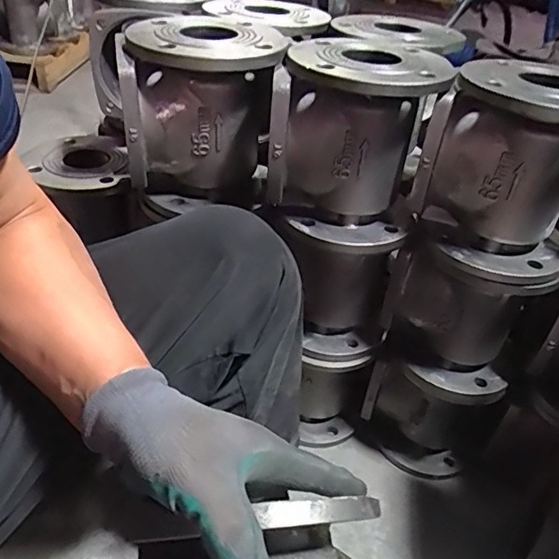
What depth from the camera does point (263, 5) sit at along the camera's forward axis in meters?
0.773

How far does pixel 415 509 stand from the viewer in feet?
2.646

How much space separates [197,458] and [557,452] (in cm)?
65.2

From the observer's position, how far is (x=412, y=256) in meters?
0.687

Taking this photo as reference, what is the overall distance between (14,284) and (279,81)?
0.327 meters

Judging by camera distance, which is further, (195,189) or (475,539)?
(475,539)

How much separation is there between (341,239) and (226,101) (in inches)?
8.27

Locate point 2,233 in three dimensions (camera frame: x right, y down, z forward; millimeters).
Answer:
(-209, -35, 381)

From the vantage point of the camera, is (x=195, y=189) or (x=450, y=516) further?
(x=450, y=516)

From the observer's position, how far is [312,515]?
0.294 metres

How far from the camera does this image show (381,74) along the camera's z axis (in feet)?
1.775

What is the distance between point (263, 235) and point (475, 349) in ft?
1.382

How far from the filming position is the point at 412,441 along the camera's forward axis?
0.874 metres

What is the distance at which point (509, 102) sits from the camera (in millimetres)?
550

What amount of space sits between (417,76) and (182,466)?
0.455 meters

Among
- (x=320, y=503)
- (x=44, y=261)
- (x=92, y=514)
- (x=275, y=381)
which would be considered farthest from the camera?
(x=92, y=514)

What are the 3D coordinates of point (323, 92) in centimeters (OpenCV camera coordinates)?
(4.7, -20.1, 54.4)

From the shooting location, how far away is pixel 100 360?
1.083 feet

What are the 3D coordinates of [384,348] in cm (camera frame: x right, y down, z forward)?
(16.1, 10.5, 77.2)

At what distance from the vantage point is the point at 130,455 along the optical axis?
0.988 ft

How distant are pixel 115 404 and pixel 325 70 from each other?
385 millimetres

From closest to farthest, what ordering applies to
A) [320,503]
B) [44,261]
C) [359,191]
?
1. [320,503]
2. [44,261]
3. [359,191]

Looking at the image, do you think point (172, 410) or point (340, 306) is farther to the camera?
point (340, 306)
